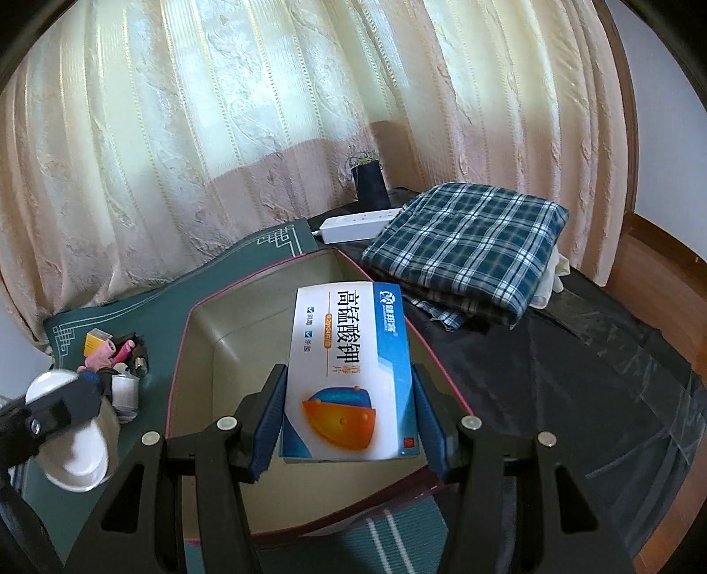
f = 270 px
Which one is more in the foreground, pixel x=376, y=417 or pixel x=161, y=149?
Pixel x=376, y=417, I think.
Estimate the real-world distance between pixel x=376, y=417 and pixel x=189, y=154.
They're about 20.3 inches apart.
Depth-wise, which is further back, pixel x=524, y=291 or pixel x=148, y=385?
Pixel x=148, y=385, it's more distant.
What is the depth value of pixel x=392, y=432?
I'd estimate 3.7 inches.
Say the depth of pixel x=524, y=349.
About 7.4 inches.
